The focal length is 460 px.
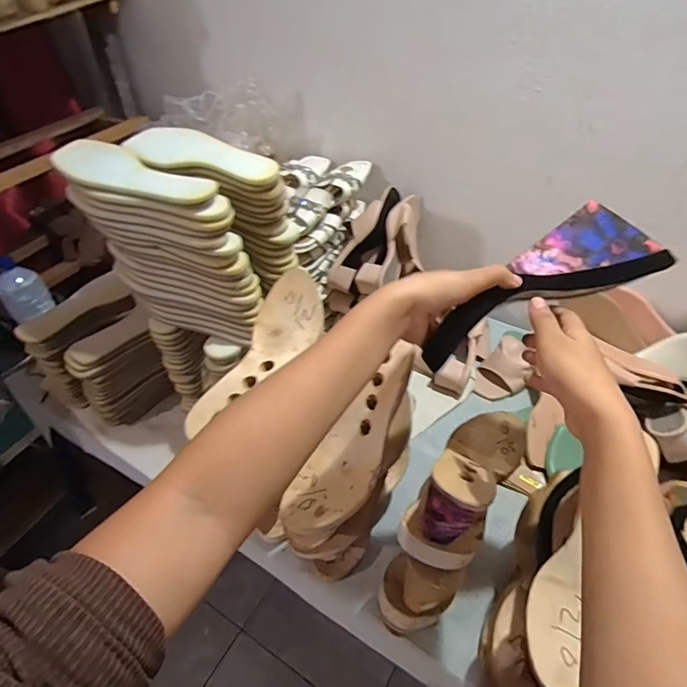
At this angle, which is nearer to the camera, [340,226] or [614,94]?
[614,94]

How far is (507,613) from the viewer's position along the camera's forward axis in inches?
20.03

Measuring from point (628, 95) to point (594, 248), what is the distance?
18.37 inches

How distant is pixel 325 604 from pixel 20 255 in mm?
1093

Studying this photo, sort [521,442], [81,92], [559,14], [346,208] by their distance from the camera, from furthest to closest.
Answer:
[81,92] → [346,208] → [559,14] → [521,442]

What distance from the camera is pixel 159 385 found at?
84.1cm

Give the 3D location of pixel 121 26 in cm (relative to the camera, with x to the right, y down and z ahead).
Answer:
(-51.3, -73.2, 105.5)

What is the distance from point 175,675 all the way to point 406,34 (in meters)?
1.476

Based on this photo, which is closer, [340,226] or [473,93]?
[473,93]

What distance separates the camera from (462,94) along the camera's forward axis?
0.807 metres

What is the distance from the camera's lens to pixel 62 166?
57.3cm

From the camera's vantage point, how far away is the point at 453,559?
1.483ft

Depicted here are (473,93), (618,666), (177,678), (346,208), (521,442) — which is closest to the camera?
(618,666)

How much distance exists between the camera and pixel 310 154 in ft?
3.195

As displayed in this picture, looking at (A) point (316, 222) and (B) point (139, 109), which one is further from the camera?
(B) point (139, 109)

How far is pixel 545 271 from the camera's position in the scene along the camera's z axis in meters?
0.411

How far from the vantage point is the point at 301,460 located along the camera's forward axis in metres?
0.318

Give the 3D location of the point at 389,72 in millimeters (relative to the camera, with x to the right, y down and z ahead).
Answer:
(86, -507, 854)

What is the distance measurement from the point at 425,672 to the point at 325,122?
0.951 m

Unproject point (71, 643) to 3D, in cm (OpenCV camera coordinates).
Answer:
(-11.4, 12.6, 19.2)

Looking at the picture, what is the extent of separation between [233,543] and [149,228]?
444mm

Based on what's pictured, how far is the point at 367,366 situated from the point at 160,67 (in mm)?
1206

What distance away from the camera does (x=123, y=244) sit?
0.610 m
